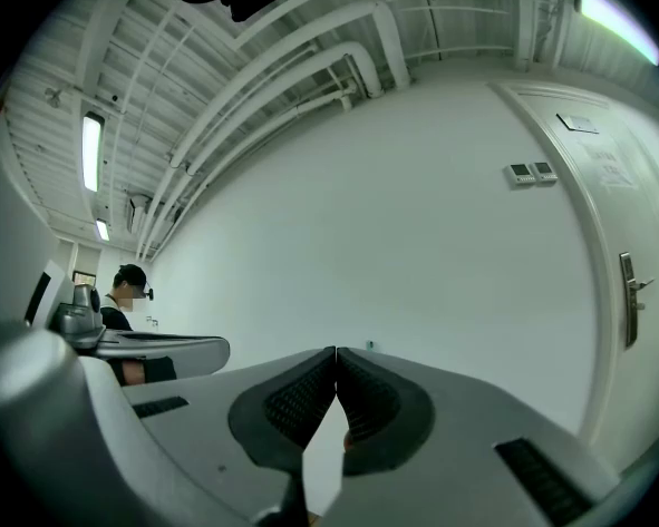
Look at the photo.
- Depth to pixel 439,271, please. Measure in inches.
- 18.2 inches
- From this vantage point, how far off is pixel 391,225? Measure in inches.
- 22.4 inches
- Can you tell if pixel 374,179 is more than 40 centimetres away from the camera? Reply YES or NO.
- YES
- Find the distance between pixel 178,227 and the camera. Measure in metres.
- 2.142 metres
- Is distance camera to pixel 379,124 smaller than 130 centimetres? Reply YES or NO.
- YES
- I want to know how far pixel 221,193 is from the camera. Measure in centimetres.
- 143.8 centimetres
